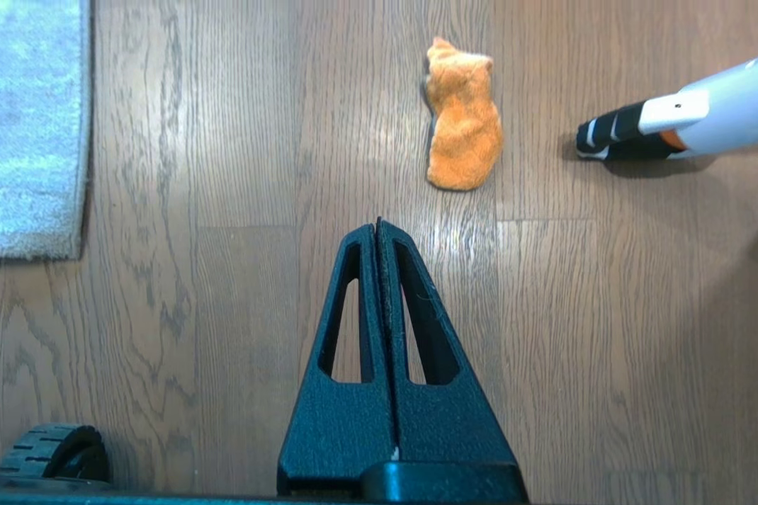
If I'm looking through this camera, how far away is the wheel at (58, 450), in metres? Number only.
0.477
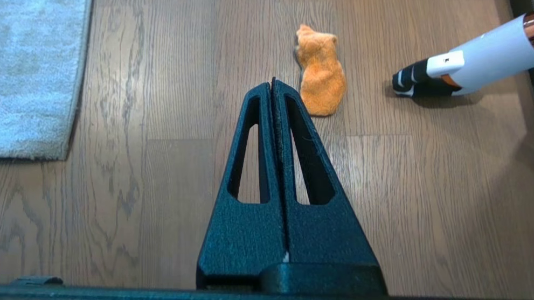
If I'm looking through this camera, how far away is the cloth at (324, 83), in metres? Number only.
0.655
